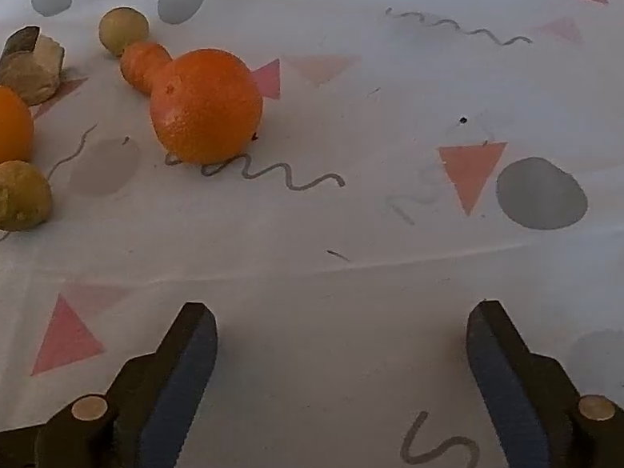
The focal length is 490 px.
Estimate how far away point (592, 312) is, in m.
0.12
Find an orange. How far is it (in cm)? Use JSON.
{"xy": [204, 102], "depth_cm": 14.9}
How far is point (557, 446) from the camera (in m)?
0.06
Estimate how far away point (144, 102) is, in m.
0.20
